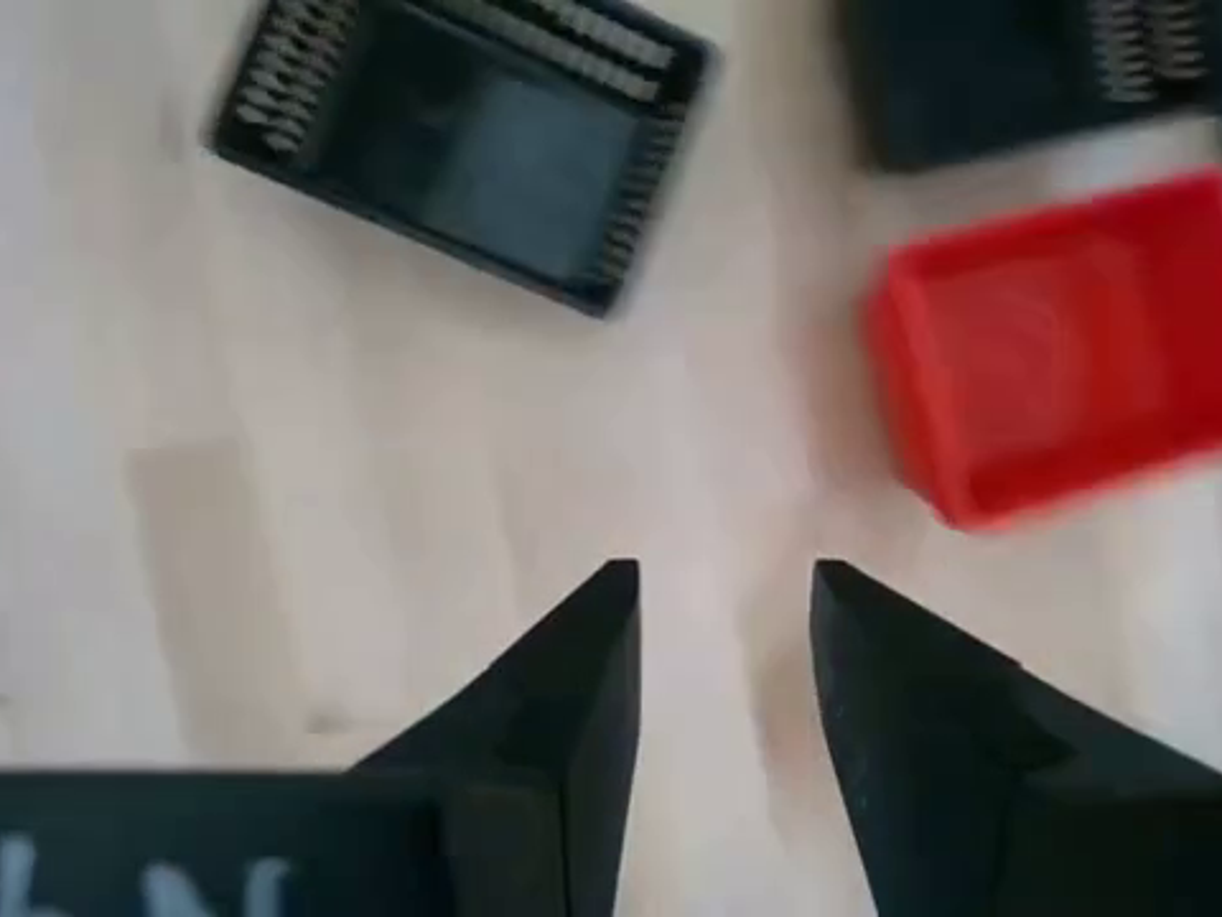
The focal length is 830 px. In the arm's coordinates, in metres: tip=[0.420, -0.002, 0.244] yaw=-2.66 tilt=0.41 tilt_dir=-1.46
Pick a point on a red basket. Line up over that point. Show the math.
Red basket: pixel (1083, 347)
Going straight down, the gripper lands at: (574, 514)
Offset right in the image ≈ 0.232 m
Offset up in the image ≈ 0.074 m
Image right, in the arm's axes = (cos(yaw), sin(yaw)) = (cos(-2.66), sin(-2.66)) = (-0.886, -0.463)
Image up, in the arm's axes = (-sin(yaw), cos(yaw)) = (0.463, -0.886)
Move = offset right · image right + offset up · image up = 0.232 · (-0.886, -0.463) + 0.074 · (0.463, -0.886) = (-0.171, -0.173) m
Target = tip + move = (0.420, -0.002) + (-0.171, -0.173) = (0.249, -0.175) m
Distance to move = √((-0.171)² + (-0.173)²) = 0.243 m
Lined up before the move (within 0.02 m)? 0.243 ≥ 0.02, so no
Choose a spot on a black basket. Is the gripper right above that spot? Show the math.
Black basket: pixel (477, 118)
Going straight down, the gripper lands at: (574, 514)
Offset right in the image ≈ -0.042 m
Offset up in the image ≈ 0.166 m
Image right, in the arm's axes = (cos(yaw), sin(yaw)) = (cos(-2.66), sin(-2.66)) = (-0.886, -0.463)
Image up, in the arm's axes = (-sin(yaw), cos(yaw)) = (0.463, -0.886)
Move = offset right · image right + offset up · image up = -0.042 · (-0.886, -0.463) + 0.166 · (0.463, -0.886) = (0.114, -0.128) m
Target = tip + move = (0.420, -0.002) + (0.114, -0.128) = (0.534, -0.130) m
Distance to move = √(0.114² + (-0.128)²) = 0.171 m
Lined up (within 0.02 m)? 0.171 ≥ 0.02, so no
